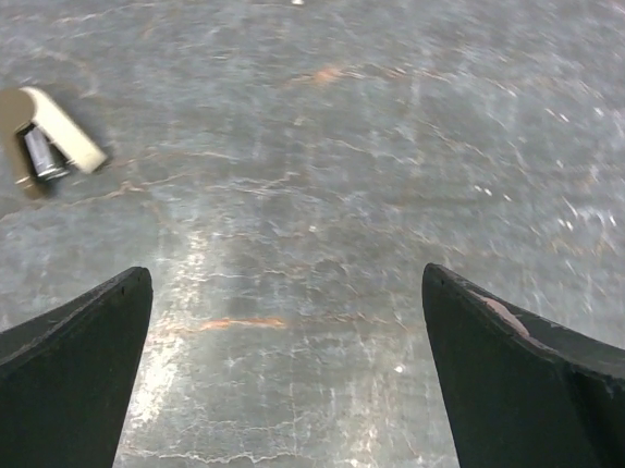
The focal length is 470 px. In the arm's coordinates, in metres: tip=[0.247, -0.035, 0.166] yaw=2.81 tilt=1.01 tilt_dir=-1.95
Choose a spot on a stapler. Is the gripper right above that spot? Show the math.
Stapler: at (40, 135)
Where the gripper would land: (271, 278)
Error right in the image: about -0.140 m
Error up in the image: about 0.087 m
Image right, in the arm's axes = (cos(yaw), sin(yaw)) = (cos(2.81), sin(2.81)) = (-0.946, 0.326)
Image up, in the arm's axes = (-sin(yaw), cos(yaw)) = (-0.326, -0.946)
Move = error right * image right + error up * image up = -0.140 * (-0.946, 0.326) + 0.087 * (-0.326, -0.946) = (0.104, -0.128) m
New position = tip + move = (0.247, -0.035) + (0.104, -0.128) = (0.351, -0.163) m
Length of the move = sqrt(0.104^2 + (-0.128)^2) = 0.165 m
Lined up (within 0.02 m)? 0.165 >= 0.02, so no
